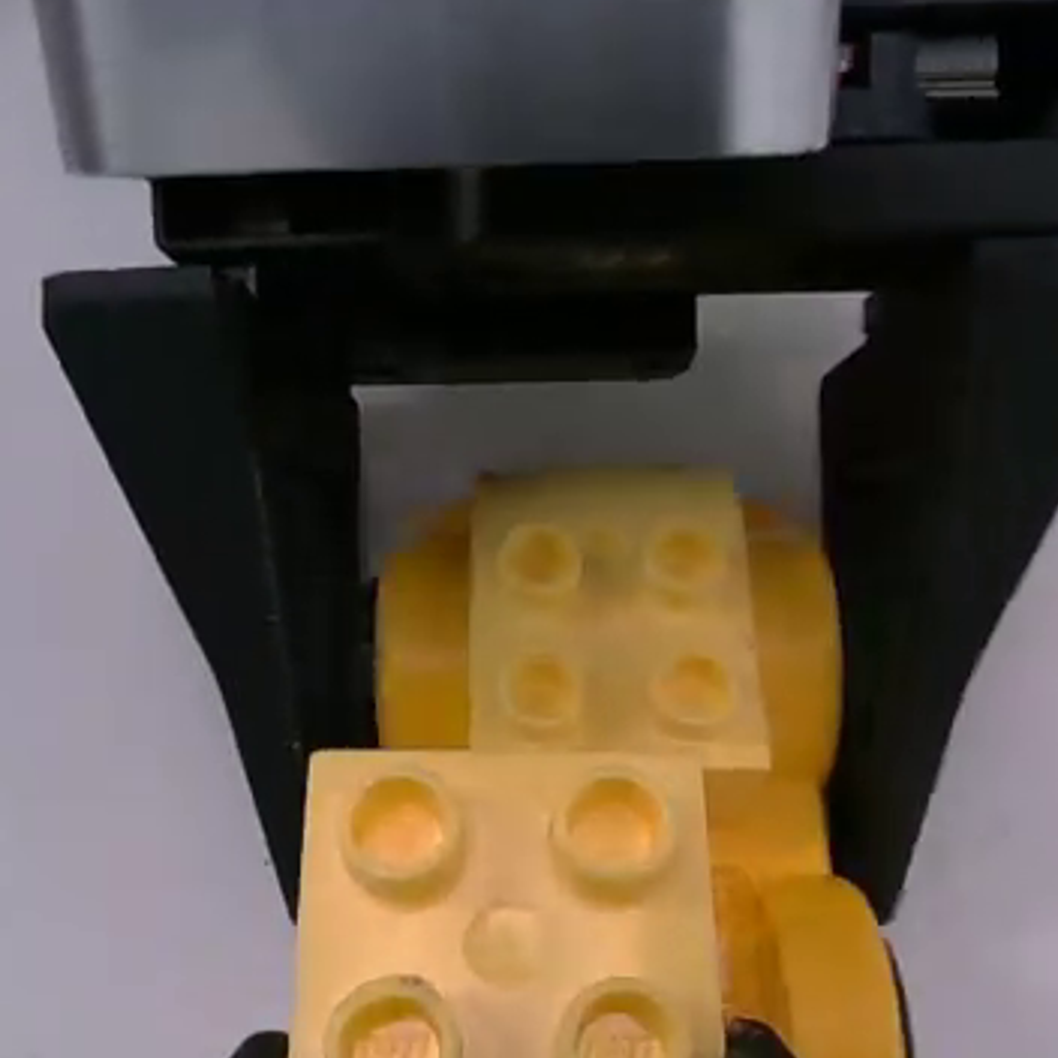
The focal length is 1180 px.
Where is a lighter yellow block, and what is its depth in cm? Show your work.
Location: (608, 635)
Opposite edges: (470, 620), (752, 620)
Span in the image = 752 − 470 = 282 px
Actual span ≈ 3.1 cm
Distance from the camera = focal length × actual span / span in the image = 1180 × 3.1 / 282 = 13.0 cm
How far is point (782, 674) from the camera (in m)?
0.130
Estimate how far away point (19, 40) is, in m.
0.242
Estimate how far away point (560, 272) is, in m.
0.127
